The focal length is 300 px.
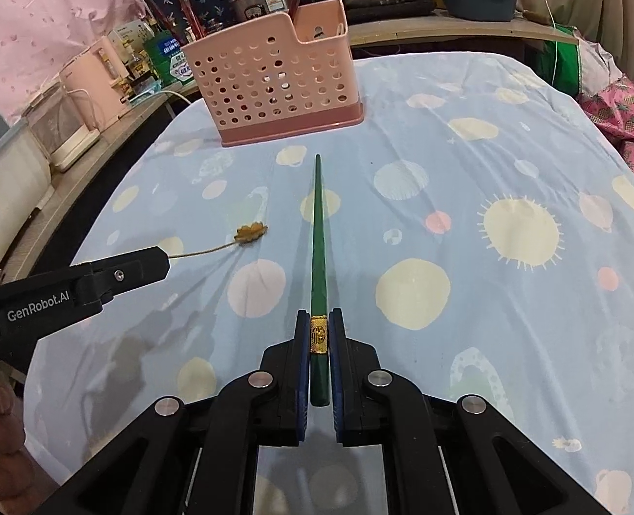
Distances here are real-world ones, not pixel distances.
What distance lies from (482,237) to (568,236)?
71mm

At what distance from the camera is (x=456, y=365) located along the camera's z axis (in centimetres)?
14.3

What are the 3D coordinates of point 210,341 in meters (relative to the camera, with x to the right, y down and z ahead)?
(-0.073, 0.058, 0.194)

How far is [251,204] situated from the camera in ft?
0.889

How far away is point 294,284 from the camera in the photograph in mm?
205

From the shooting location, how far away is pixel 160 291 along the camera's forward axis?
0.773 feet

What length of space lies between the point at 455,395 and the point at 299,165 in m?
0.240

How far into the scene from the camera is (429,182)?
0.227 meters

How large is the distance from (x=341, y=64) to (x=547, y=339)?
11.96 inches

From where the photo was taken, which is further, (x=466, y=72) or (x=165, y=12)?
(x=165, y=12)

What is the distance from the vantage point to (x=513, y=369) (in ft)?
0.428

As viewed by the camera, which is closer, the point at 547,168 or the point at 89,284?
the point at 89,284

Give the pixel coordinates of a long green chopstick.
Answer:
(317,249)

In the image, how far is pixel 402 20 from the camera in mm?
602

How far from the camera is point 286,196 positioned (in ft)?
0.867

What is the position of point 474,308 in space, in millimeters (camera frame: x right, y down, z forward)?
(92, 31, 159)

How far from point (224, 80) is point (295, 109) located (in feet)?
0.295

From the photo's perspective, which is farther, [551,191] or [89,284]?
[551,191]
